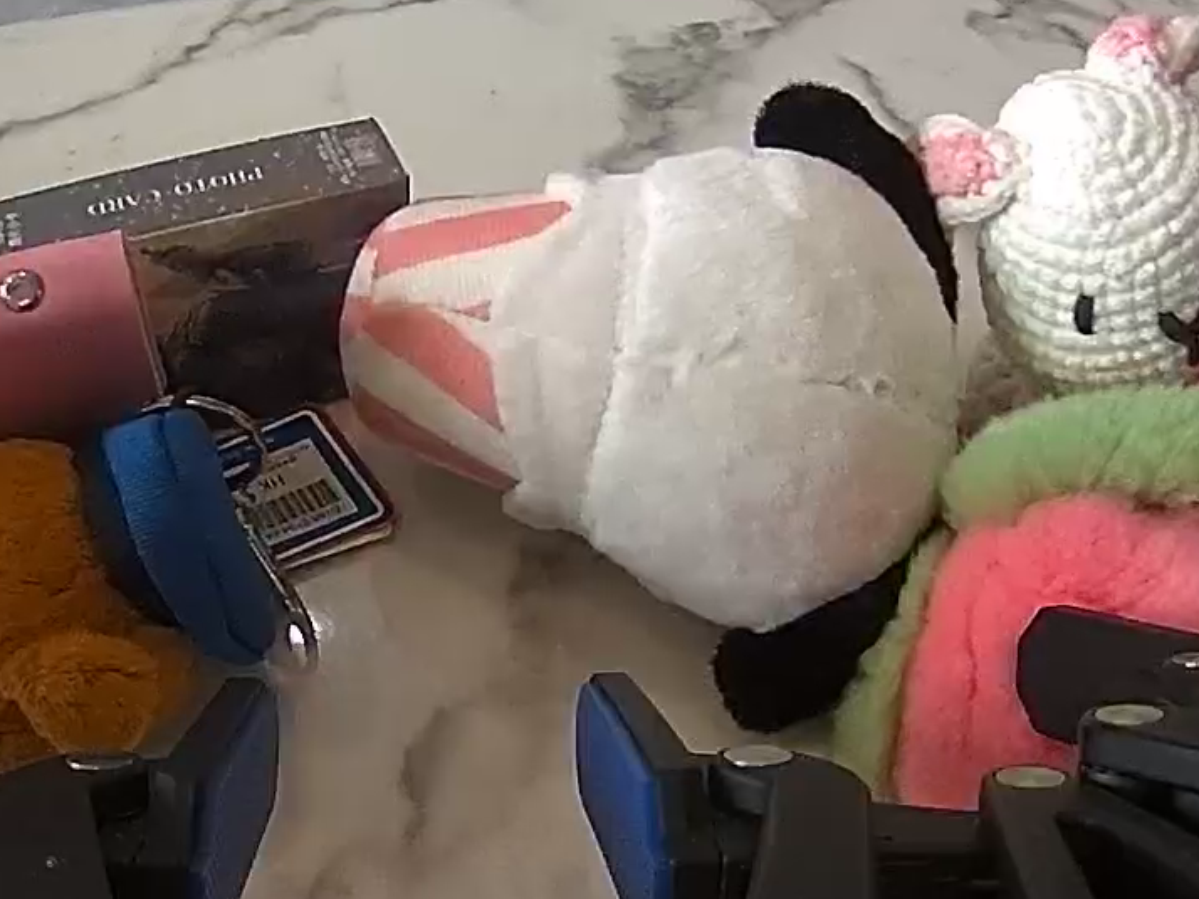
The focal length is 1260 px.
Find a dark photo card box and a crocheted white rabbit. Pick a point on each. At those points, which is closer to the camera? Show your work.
Dark photo card box: pixel (246, 237), depth ≈ 24.2 cm
Crocheted white rabbit: pixel (1104, 199), depth ≈ 18.4 cm
Comparison: 18.4 < 24.2
Closer to the camera: crocheted white rabbit
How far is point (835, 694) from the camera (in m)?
0.21
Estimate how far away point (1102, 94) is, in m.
0.19
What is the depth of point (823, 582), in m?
0.20
